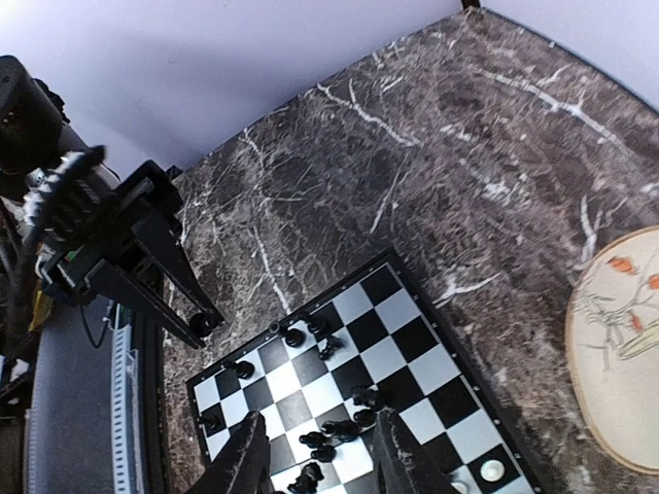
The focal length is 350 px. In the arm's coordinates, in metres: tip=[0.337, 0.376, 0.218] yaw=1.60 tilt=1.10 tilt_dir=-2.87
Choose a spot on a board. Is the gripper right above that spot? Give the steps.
Board: pixel (402, 350)
Where the gripper would land: (431, 441)
Gap right in the picture ≈ -0.015 m
Gap up in the picture ≈ 0.079 m
Picture right, in the arm's axes = (cos(yaw), sin(yaw)) = (cos(1.60), sin(1.60)) = (-0.029, 1.000)
Picture up, in the arm's axes = (-sin(yaw), cos(yaw)) = (-1.000, -0.029)
Move = gap right × picture right + gap up × picture up = -0.015 × (-0.029, 1.000) + 0.079 × (-1.000, -0.029) = (-0.079, -0.017) m
Target = tip + move = (0.337, 0.376) + (-0.079, -0.017) = (0.258, 0.359) m
Length of the move = √((-0.079)² + (-0.017)²) = 0.081 m
Lined up (within 0.02 m)? 0.081 ≥ 0.02, so no
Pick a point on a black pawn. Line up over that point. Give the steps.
Black pawn: pixel (243, 369)
Where the gripper would land: (431, 441)
Gap right in the picture ≈ -0.174 m
Gap up in the picture ≈ 0.079 m
Picture right, in the arm's axes = (cos(yaw), sin(yaw)) = (cos(1.60), sin(1.60)) = (-0.029, 1.000)
Picture up, in the arm's axes = (-sin(yaw), cos(yaw)) = (-1.000, -0.029)
Move = gap right × picture right + gap up × picture up = -0.174 × (-0.029, 1.000) + 0.079 × (-1.000, -0.029) = (-0.074, -0.176) m
Target = tip + move = (0.337, 0.376) + (-0.074, -0.176) = (0.263, 0.200) m
Length of the move = √((-0.074)² + (-0.176)²) = 0.191 m
Lined up to begin with (within 0.02 m)? 0.191 ≥ 0.02, so no
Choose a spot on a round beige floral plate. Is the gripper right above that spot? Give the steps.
Round beige floral plate: pixel (612, 324)
Where the gripper would land: (431, 441)
Gap right in the picture ≈ 0.164 m
Gap up in the picture ≈ 0.057 m
Picture right, in the arm's axes = (cos(yaw), sin(yaw)) = (cos(1.60), sin(1.60)) = (-0.029, 1.000)
Picture up, in the arm's axes = (-sin(yaw), cos(yaw)) = (-1.000, -0.029)
Move = gap right × picture right + gap up × picture up = 0.164 × (-0.029, 1.000) + 0.057 × (-1.000, -0.029) = (-0.062, 0.162) m
Target = tip + move = (0.337, 0.376) + (-0.062, 0.162) = (0.275, 0.538) m
Length of the move = √((-0.062)² + 0.162²) = 0.173 m
Lined up (within 0.02 m)? 0.173 ≥ 0.02, so no
